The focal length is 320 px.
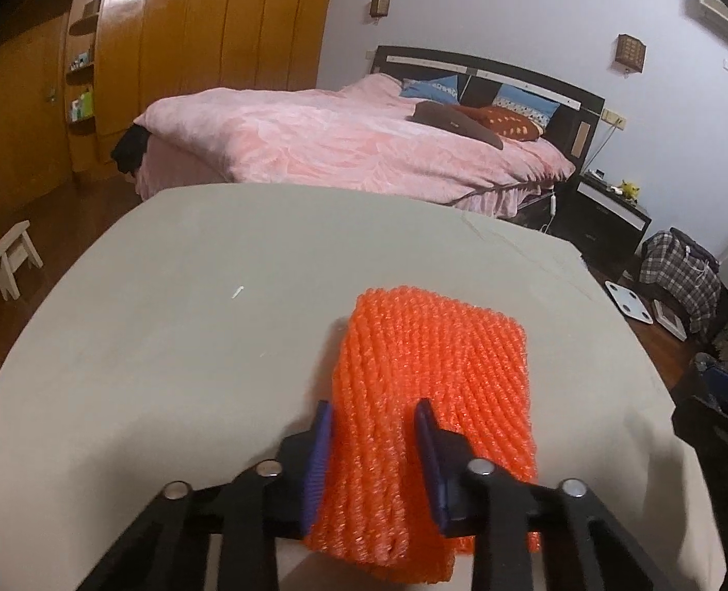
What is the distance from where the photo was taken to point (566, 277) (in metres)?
0.29

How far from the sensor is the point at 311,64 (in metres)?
2.67

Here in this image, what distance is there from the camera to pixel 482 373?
0.482ft

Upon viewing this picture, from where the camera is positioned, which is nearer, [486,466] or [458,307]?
[486,466]

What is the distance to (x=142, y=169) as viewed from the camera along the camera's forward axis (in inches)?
44.56

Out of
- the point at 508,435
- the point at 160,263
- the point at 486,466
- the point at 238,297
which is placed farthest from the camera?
the point at 160,263

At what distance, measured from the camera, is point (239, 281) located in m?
0.21

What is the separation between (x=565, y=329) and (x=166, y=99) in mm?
1642

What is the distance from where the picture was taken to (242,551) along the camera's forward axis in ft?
0.14

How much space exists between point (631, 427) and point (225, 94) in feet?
5.80

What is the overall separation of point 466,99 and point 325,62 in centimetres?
174.8

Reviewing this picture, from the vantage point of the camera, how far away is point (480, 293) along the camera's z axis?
23.7cm

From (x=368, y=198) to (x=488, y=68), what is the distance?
2209mm

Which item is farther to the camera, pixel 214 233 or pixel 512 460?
pixel 214 233

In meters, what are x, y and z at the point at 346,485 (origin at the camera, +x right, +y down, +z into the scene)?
(-0.006, 0.065, 0.095)

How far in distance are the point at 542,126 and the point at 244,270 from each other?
199.5 centimetres

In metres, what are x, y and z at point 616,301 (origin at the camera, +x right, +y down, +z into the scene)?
(1.272, -0.004, 1.224)

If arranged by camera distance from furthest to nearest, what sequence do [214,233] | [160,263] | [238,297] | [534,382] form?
1. [214,233]
2. [160,263]
3. [238,297]
4. [534,382]

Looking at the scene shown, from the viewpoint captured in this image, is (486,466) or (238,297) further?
(238,297)

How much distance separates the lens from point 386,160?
1.880ft

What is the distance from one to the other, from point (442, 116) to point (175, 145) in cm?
82.8

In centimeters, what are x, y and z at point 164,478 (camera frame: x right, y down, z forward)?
(-8.9, 7.7, 10.1)

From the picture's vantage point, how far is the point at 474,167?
0.76 m
